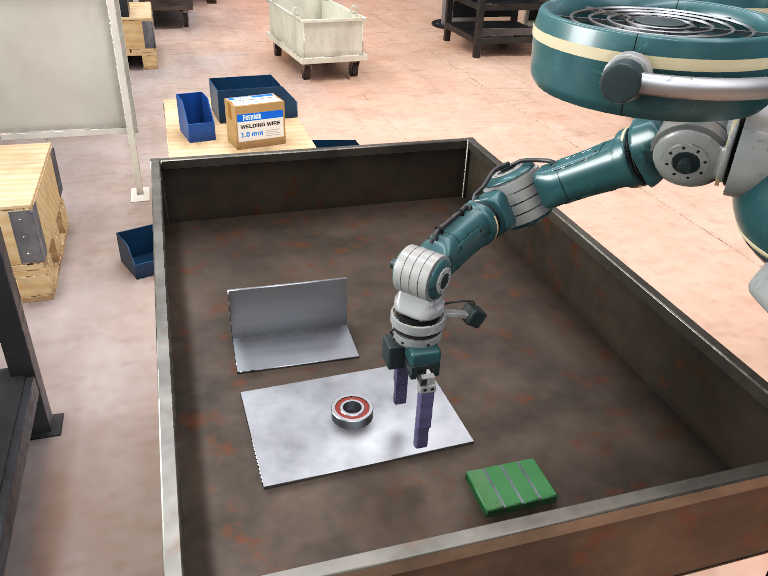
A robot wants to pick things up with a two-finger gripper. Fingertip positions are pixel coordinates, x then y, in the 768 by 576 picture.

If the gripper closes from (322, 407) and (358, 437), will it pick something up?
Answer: No

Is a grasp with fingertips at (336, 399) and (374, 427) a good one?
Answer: Yes

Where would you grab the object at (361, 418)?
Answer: [[324, 414], [379, 414]]

